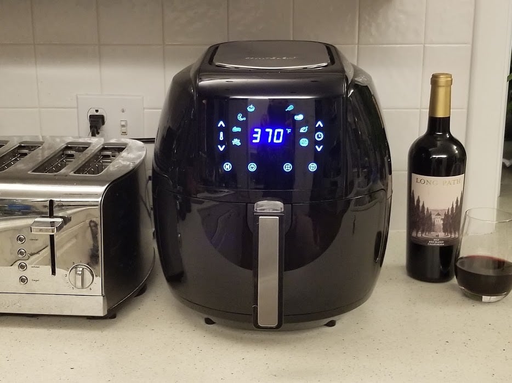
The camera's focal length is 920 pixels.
Operator: I need the actual distance from the wine bottle at pixel (434, 191) to the outlet cover plate at pixel (113, 115), not the on-screen one. (Unit: m)
Robot: 0.56 metres
Operator: Pick the larger object: the toaster lever at pixel (46, 225) or the outlet cover plate at pixel (113, 115).
Robot: The outlet cover plate
Operator: hmm, the wine bottle at pixel (434, 191) or the air fryer digital display at pixel (270, 140), which one is actually larger
Robot: The wine bottle
Operator: Can you estimate how wide the wine bottle at pixel (434, 191) actually is (m)?
Robot: 0.08 metres
Operator: How much distance lies between the air fryer digital display at pixel (270, 140) and the toaster lever at pixel (46, 225), point to point (m)?
Robot: 0.32 metres
